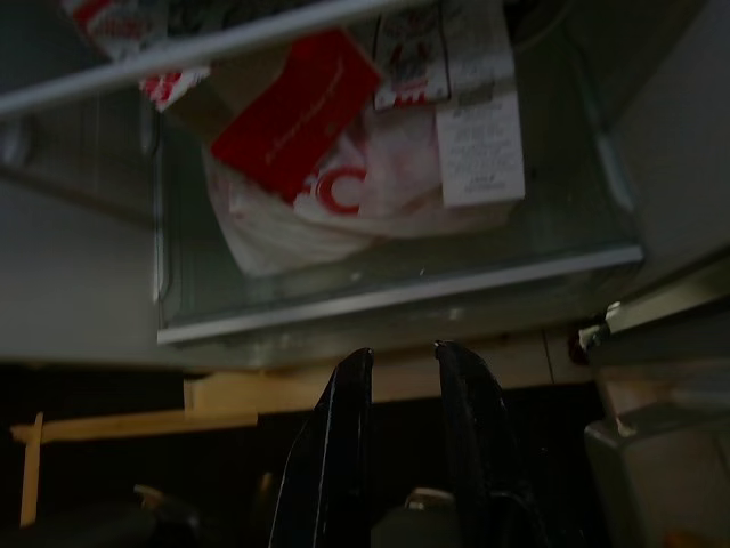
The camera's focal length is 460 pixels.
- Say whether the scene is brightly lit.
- No, it's quite dark.
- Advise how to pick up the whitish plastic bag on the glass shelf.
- Grip it gently and support it underneath.
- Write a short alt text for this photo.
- A dim view of a gripper facing an open fridge with a plastic bag and packaging on a glass shelf.
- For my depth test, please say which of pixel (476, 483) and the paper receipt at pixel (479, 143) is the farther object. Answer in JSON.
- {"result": "paper receipt at pixel (479, 143)"}
